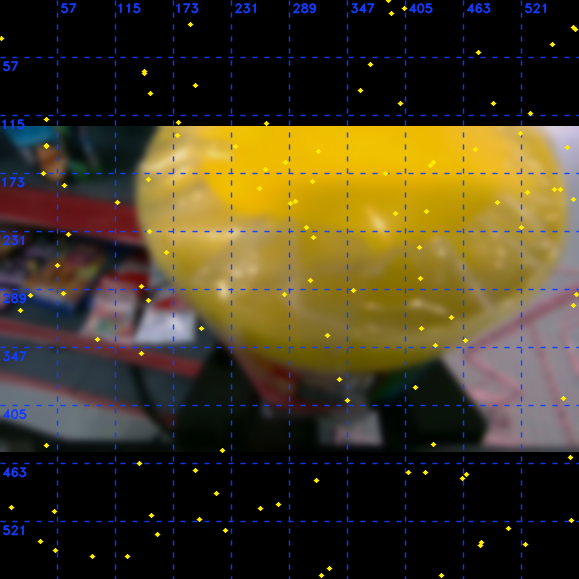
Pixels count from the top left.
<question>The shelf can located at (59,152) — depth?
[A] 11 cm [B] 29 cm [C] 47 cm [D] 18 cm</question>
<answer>[B]</answer>
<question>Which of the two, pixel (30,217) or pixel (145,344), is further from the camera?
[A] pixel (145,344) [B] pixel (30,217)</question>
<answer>[A]</answer>
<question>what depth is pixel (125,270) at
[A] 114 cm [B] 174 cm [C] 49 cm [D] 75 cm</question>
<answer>[D]</answer>
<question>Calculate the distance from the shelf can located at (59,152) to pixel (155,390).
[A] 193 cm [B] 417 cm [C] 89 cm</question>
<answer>[C]</answer>
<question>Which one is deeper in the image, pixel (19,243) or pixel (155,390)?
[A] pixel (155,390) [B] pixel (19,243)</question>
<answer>[A]</answer>
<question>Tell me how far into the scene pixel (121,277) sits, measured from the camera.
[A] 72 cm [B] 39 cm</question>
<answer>[A]</answer>
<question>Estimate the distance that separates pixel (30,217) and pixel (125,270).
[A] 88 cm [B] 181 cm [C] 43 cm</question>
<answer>[C]</answer>
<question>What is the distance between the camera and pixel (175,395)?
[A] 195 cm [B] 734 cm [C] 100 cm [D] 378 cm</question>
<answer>[C]</answer>
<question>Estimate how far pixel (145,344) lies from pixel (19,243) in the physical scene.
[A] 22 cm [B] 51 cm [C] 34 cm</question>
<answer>[B]</answer>
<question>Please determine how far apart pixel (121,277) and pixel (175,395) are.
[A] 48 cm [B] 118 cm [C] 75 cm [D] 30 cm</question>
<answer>[A]</answer>
